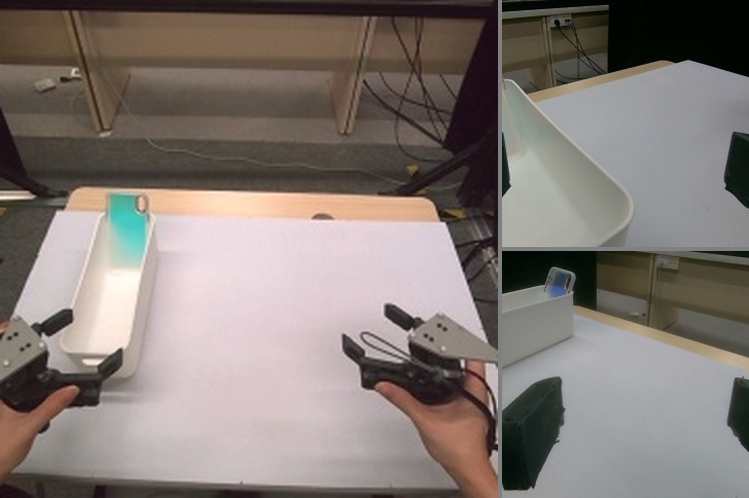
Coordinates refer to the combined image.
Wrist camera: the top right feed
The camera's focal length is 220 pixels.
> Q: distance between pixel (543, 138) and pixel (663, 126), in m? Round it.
0.22 m
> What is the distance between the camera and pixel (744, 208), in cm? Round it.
27 cm
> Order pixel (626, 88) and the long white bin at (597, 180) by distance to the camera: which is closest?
the long white bin at (597, 180)
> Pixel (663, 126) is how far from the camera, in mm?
409 mm
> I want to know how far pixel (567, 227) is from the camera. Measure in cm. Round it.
22 cm
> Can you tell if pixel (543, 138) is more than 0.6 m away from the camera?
no
